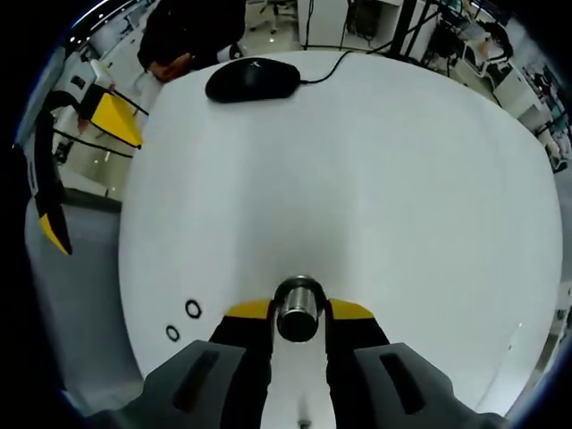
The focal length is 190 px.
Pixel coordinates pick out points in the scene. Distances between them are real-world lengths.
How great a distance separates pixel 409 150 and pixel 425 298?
14.2 cm

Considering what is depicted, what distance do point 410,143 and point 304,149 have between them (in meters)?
0.11

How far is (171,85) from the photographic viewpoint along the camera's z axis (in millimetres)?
207

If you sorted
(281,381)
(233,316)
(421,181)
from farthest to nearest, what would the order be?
(421,181)
(281,381)
(233,316)

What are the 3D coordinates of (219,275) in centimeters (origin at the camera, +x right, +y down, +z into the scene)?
(-6.2, 4.8, 14.7)

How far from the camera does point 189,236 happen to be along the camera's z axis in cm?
15.6

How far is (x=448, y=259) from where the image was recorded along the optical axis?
0.13 meters

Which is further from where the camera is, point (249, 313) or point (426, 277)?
point (426, 277)

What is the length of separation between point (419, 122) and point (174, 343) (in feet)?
1.18

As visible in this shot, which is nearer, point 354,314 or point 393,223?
point 354,314

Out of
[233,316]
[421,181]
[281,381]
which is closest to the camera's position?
[233,316]

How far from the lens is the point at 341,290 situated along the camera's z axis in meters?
0.14

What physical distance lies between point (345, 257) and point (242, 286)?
8.6 centimetres

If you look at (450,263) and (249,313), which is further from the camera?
(450,263)

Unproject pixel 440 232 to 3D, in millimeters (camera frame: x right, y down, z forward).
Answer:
(138, 13, 137)

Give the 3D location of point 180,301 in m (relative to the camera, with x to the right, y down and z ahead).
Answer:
(-0.107, 0.079, 0.146)

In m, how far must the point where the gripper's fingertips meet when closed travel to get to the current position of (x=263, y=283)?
0.03

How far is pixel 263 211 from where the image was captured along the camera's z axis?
6.06 inches

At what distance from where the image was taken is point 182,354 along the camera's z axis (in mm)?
46

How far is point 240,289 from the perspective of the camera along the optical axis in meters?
0.14

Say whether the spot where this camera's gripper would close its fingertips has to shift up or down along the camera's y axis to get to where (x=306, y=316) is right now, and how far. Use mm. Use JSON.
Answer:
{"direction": "up", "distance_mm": 18}

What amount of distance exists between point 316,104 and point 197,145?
0.13 meters

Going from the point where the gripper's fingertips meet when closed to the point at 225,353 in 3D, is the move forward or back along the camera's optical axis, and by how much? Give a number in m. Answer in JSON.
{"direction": "back", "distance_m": 0.074}

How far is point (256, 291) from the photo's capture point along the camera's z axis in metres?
0.14

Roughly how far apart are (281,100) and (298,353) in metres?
0.24

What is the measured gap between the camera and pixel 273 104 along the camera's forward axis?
0.17 metres

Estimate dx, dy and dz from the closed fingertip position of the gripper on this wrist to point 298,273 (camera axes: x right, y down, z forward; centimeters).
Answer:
(0.1, -1.9, 1.7)
